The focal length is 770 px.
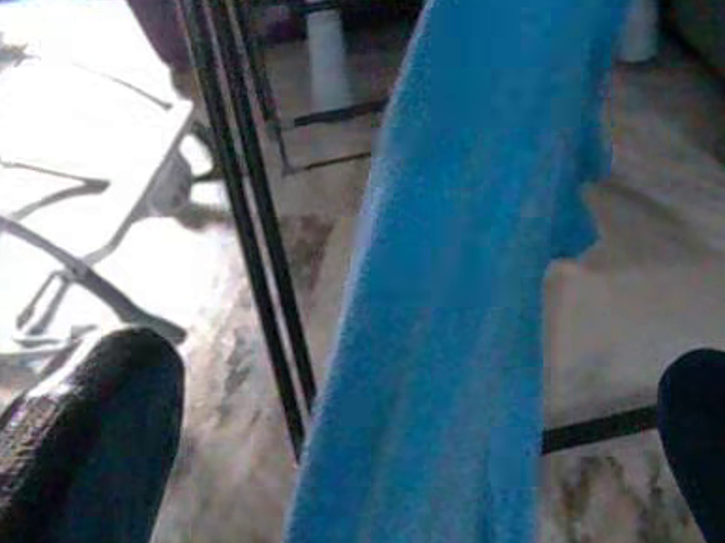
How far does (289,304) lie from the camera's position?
74.6 cm

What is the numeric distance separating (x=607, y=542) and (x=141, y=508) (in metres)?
0.771

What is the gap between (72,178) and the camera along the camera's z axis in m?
1.264

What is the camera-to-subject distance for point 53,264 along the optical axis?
1129 mm

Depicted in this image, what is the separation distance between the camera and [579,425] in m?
0.841

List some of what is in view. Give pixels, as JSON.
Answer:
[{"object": "hanging shirt", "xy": [446, 358]}]

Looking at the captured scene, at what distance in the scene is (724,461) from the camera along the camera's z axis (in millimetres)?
83

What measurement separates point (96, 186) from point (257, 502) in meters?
0.664

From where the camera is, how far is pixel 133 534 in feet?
0.269

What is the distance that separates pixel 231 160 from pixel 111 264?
0.511 meters

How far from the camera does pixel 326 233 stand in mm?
1170

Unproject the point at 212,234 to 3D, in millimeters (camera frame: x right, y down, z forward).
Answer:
(-217, -51, 1115)

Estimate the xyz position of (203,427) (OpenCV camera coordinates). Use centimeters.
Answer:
(-18.8, 18.6, 88.9)

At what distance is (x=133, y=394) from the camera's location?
0.082 meters

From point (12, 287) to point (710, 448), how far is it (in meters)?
1.160
